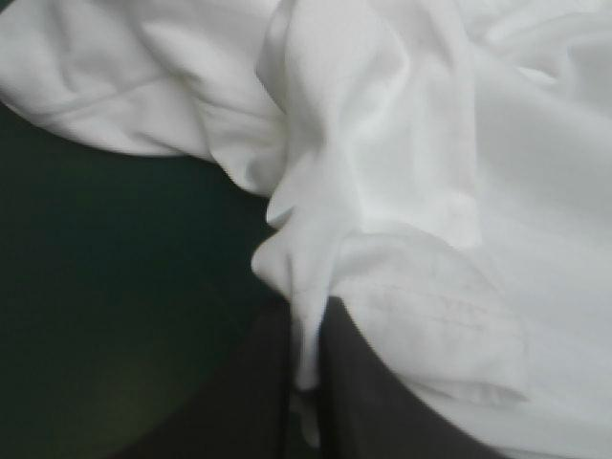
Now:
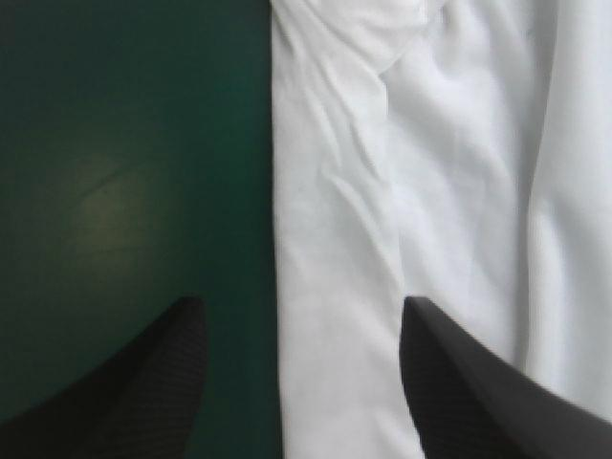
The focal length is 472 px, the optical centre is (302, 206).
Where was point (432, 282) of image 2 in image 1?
out of view
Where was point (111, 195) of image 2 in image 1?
out of view
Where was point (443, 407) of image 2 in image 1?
on the gripper
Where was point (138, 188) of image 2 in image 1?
out of view
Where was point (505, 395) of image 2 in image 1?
on the gripper
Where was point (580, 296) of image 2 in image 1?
out of view
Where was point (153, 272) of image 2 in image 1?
out of view
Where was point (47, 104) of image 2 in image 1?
out of view
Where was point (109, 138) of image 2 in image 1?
out of view
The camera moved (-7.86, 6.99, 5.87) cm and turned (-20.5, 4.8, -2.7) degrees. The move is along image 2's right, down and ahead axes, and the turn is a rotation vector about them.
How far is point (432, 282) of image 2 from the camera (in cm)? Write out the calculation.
In image 1: out of view, so can't triangulate
Depth by eye ≈ 19.0 cm
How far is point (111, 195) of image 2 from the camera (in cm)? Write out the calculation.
In image 1: out of view, so can't triangulate
Depth by eye ≈ 18.6 cm
